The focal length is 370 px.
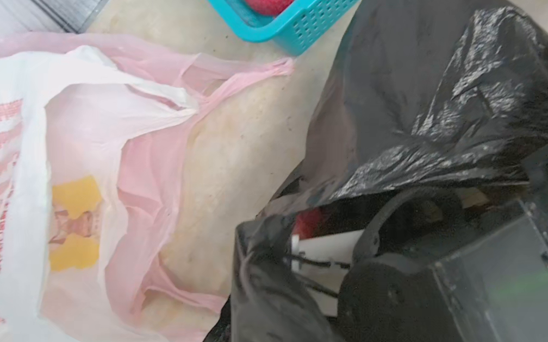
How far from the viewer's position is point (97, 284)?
0.397 metres

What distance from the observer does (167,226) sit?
430mm

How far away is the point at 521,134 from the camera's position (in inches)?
5.49

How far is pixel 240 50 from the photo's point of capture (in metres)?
0.467

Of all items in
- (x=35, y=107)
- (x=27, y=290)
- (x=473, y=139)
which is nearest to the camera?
(x=473, y=139)

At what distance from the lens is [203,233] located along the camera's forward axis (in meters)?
0.434

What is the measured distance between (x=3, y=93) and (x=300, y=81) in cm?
27.8

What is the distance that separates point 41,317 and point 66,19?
40.4cm

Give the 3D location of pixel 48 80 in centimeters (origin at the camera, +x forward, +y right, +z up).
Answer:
(36.3, -19.4, 7.6)

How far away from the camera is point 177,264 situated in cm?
43.9

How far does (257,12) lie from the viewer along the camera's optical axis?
1.450ft

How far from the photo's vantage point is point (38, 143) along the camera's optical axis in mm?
353

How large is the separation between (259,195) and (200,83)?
0.148 m

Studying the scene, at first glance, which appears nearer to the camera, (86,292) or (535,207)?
(535,207)

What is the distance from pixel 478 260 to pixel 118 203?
396 millimetres

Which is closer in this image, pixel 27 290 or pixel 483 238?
pixel 483 238

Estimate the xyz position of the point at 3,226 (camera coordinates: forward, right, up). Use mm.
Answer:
(340, -215, -42)

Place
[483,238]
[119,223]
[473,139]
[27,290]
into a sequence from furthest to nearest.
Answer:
[119,223]
[27,290]
[473,139]
[483,238]

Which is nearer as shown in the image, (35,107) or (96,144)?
(35,107)

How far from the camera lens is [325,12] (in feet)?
1.290

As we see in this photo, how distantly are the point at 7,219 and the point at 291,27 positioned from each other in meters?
0.291

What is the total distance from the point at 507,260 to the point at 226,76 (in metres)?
0.389

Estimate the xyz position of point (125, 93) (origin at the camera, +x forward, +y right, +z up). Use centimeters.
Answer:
(40.7, -14.7, 7.5)
